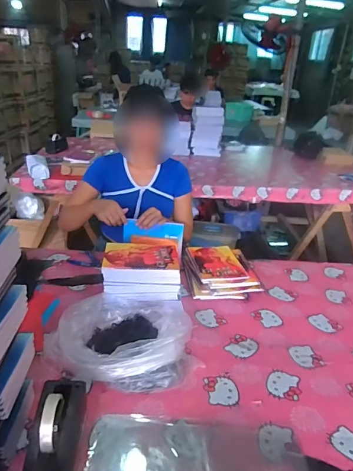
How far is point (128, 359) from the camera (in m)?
0.827
